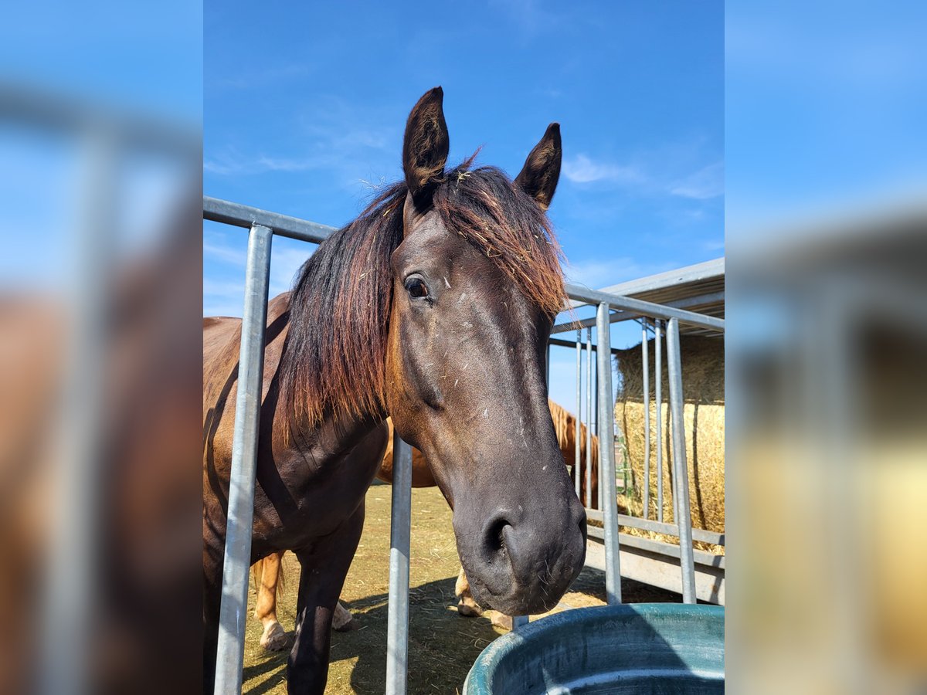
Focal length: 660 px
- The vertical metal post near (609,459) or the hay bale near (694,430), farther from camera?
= hay bale
